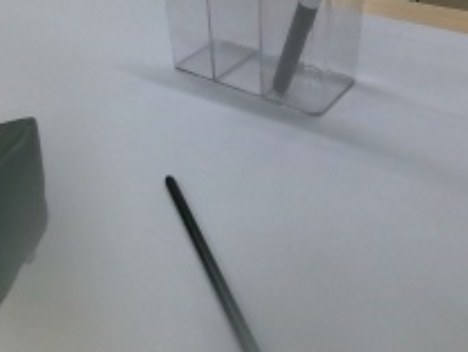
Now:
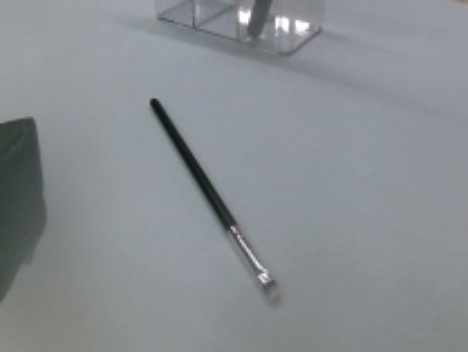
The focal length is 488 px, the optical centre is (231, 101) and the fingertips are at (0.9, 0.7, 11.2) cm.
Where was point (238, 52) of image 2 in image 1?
[262, 111]
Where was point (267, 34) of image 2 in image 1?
[295, 90]
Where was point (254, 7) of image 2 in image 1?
[279, 63]
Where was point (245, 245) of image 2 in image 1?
out of view
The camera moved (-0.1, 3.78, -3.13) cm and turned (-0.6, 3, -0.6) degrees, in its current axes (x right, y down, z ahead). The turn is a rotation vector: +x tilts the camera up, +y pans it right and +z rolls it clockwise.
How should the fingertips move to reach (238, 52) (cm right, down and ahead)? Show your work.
Match in image 1: (262, 111)
Lens distortion: small
With the camera's turn undone = (262, 111) rotated by (0.6, -3, 0.6) degrees = (236, 106)
Shift in y = 106 - 52 = 54 px
Pixels from centre = 106 - 101 = 5 px
Depth = (focal length * move down - pixels from centre * move ahead) / shift = (488 * 3.78 - 5 * (-3.13)) / 54 = (1844.64 - (-15.65)) / 54 = 1860.29 / 54 = 34.4 cm
Right of the camera = (x - centre x) * depth / focal length = (238 - 231) * 34.4 / 488 = 0.5 cm
Down from the camera = (y - centre y) * depth / focal length = (52 - 101) * 34.4 / 488 = -3.5 cm
From the fingertips = (right, down, depth) - fingertips = (0.5, -3.5, 34.4) - (0.9, 0.7, 11.2) = (-0.4, -4.2, 23.2) cm
Between the fingers? no
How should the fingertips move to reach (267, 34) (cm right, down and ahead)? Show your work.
Match in image 1: (295, 90)
Lens distortion: small
With the camera's turn undone = (295, 90) rotated by (0.6, -3, 0.6) degrees = (269, 85)
Shift in y = 85 - 34 = 51 px
Pixels from centre = 85 - 101 = -16 px
Depth = (focal length * move down - pixels from centre * move ahead) / shift = (488 * 3.78 - (-16) * (-3.13)) / 51 = (1844.64 - 50.08) / 51 = 1794.56 / 51 = 35.2 cm
Right of the camera = (x - centre x) * depth / focal length = (267 - 231) * 35.2 / 488 = 2.6 cm
Down from the camera = (y - centre y) * depth / focal length = (34 - 101) * 35.2 / 488 = -4.8 cm
From the fingertips = (right, down, depth) - fingertips = (2.6, -4.8, 35.2) - (0.9, 0.7, 11.2) = (1.7, -5.5, 24.0) cm
Between the fingers? no
